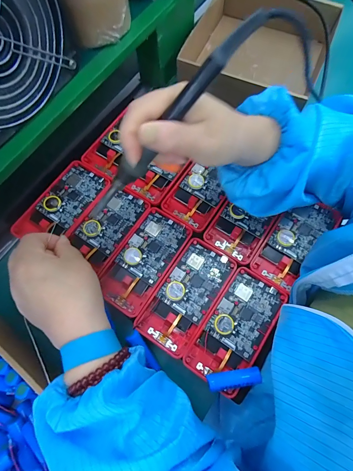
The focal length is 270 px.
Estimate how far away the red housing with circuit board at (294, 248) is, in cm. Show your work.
Opposite edges: (323, 204), (267, 278)
Real size ~ 10.9 cm
Size in the image = sqrt((323 - 267)**2 + (278 - 204)**2) = 93 px
Distance = focal length * real size / size in the image = 270 * 10.9 / 93 = 31.6 cm
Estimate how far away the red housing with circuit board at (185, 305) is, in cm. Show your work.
Opposite edges: (213, 249), (154, 344)
Real size ~ 12.5 cm
Size in the image = sqrt((213 - 154)**2 + (344 - 249)**2) = 112 px
Distance = focal length * real size / size in the image = 270 * 12.5 / 112 = 30.1 cm
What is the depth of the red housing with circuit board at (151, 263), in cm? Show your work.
Opposite edges: (175, 218), (112, 305)
Real size ~ 12.6 cm
Size in the image = sqrt((175 - 112)**2 + (305 - 218)**2) = 107 px
Distance = focal length * real size / size in the image = 270 * 12.6 / 107 = 31.8 cm
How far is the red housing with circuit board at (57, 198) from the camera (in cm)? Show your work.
Opposite edges: (87, 166), (20, 238)
Real size ~ 12.4 cm
Size in the image = sqrt((87 - 20)**2 + (238 - 166)**2) = 98 px
Distance = focal length * real size / size in the image = 270 * 12.4 / 98 = 34.2 cm
